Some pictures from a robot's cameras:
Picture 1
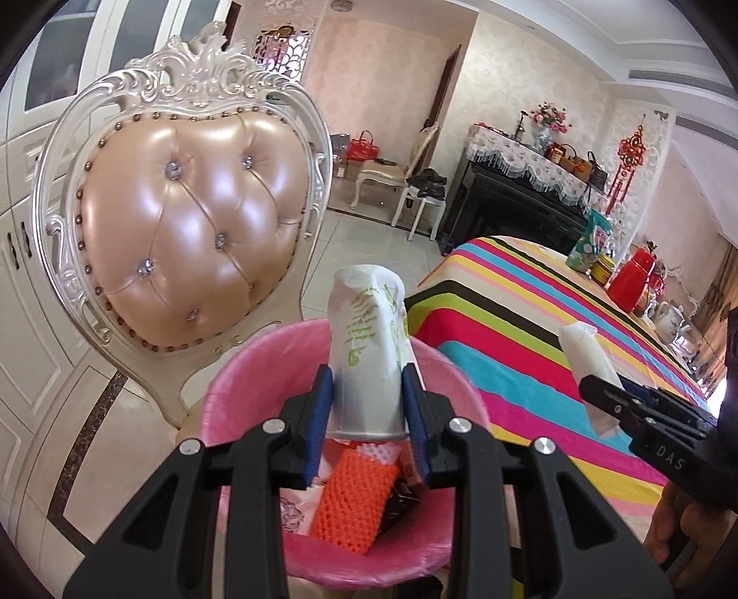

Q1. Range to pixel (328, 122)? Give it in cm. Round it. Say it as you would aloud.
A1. Three hundred forty-three centimetres

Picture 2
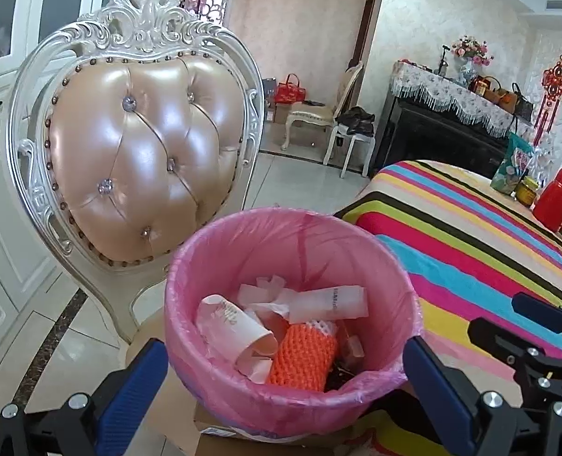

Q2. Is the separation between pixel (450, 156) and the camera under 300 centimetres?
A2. Yes

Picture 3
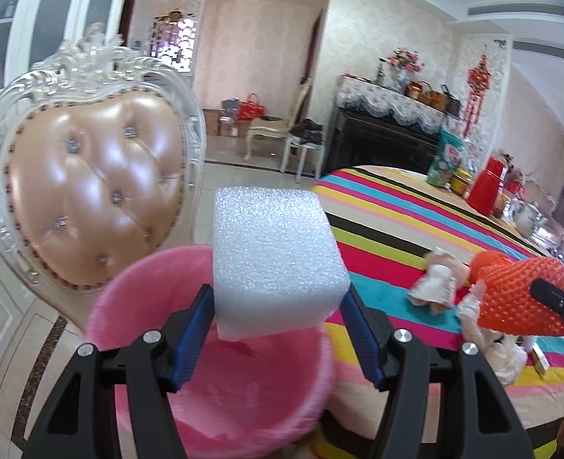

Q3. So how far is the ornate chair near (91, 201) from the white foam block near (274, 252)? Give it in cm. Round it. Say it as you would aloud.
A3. Forty centimetres

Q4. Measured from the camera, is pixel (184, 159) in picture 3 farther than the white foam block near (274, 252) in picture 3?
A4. Yes

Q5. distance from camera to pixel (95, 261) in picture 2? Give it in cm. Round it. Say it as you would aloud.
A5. Forty centimetres

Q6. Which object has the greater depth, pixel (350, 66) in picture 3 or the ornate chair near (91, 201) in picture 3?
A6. Pixel (350, 66) in picture 3

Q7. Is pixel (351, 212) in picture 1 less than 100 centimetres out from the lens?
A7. No

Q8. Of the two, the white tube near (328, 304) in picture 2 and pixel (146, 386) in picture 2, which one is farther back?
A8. The white tube near (328, 304) in picture 2

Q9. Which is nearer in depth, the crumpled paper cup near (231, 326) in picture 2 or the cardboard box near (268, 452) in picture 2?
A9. The crumpled paper cup

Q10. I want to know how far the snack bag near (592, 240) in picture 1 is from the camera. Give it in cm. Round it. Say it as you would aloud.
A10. Seventy-five centimetres

